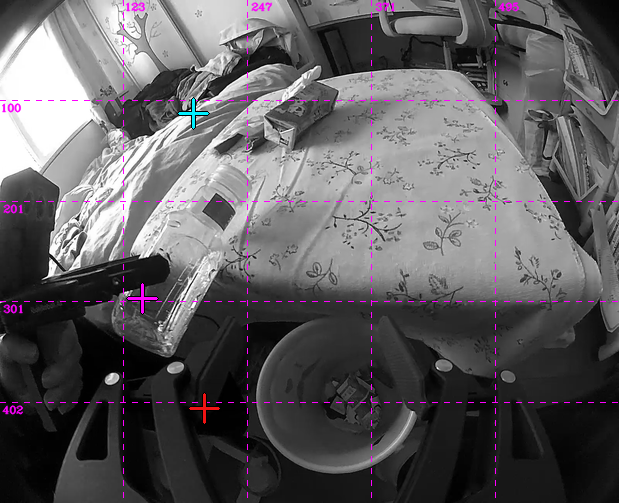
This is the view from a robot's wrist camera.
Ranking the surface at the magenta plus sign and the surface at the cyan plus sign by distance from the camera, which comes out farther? the surface at the cyan plus sign
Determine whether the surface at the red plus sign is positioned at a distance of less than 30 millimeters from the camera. no
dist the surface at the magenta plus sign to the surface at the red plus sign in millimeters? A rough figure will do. 112 millimeters
